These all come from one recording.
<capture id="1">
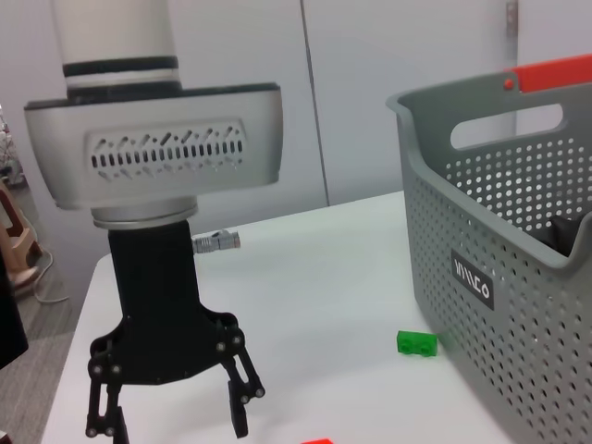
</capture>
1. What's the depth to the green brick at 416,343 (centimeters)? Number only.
44.9
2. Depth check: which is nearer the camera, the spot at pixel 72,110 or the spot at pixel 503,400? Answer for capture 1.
spot at pixel 72,110
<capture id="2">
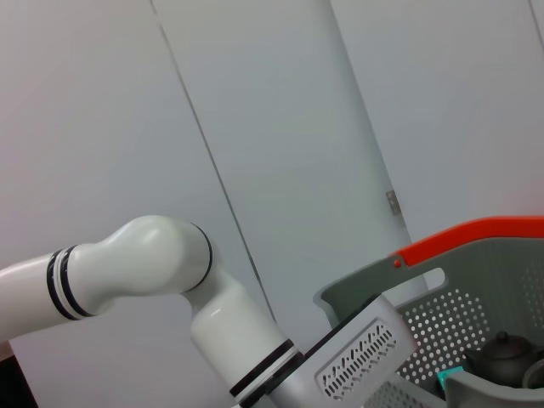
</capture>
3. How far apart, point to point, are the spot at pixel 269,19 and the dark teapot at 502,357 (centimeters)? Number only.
56.3
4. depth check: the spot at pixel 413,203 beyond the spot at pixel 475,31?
Yes.
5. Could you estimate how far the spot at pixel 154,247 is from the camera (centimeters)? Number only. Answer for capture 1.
30.4
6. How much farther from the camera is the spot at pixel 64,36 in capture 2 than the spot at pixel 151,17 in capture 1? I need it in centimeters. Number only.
46.4
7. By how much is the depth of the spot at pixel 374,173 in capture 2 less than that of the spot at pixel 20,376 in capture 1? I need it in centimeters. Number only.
91.9
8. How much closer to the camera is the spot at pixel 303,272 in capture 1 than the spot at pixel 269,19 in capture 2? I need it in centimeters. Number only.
18.0
